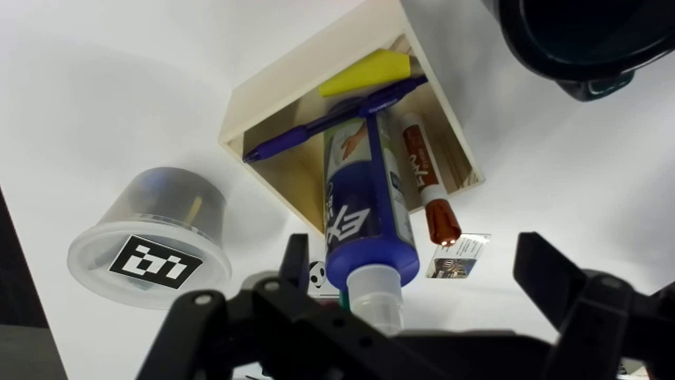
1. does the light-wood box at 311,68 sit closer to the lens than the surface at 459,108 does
yep
